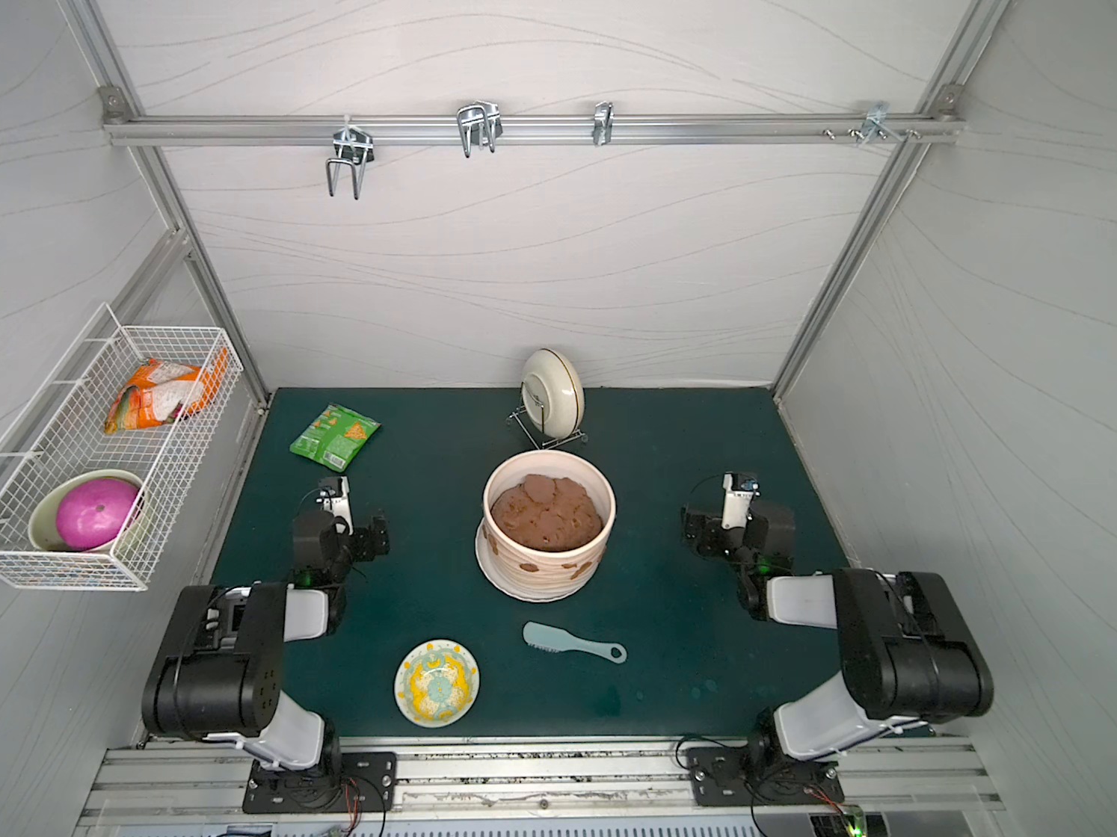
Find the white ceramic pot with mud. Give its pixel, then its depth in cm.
(546, 525), 89.0 cm
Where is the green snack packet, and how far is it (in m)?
(336, 437), 1.115 m
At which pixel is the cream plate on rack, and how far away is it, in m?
(552, 397), 1.012 m
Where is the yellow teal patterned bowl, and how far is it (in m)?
(436, 679), 0.831 m
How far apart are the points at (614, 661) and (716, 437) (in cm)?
54.7
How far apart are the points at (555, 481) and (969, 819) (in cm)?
71.7
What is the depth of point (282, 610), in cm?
51.5
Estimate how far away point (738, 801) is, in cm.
73.5
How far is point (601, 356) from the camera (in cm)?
119.8
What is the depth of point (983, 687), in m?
0.455
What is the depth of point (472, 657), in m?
0.814
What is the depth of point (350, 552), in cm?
83.2
